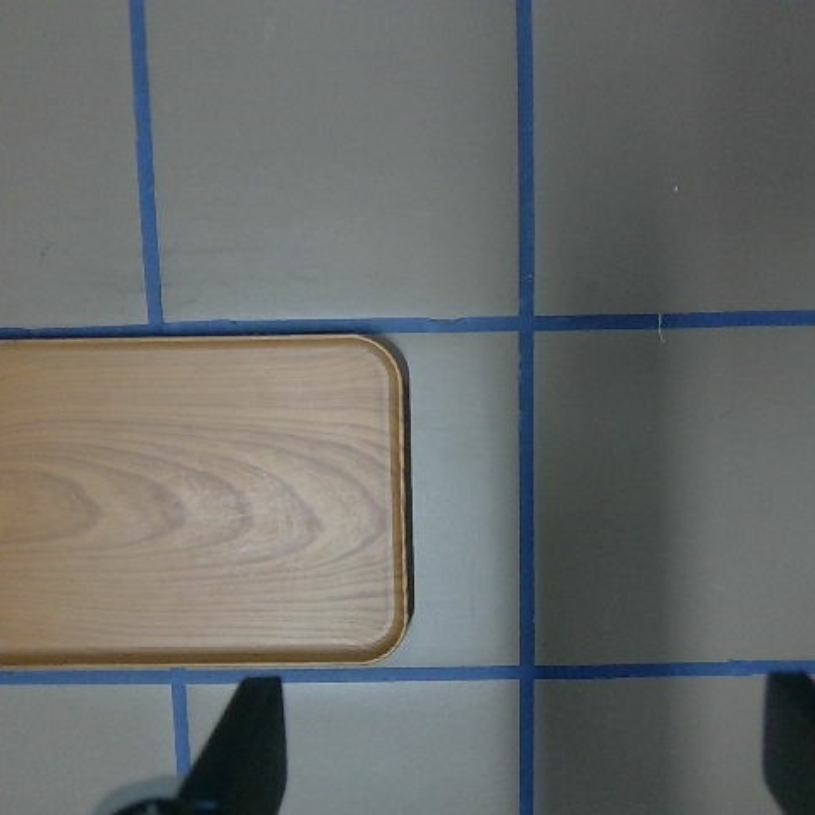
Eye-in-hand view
Prompt: the depth at the tray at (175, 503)? Measure in mm.
Response: Its depth is about 528 mm.

Prompt: Please say whether the tray lies to the right of the robot's hand.
Response: No.

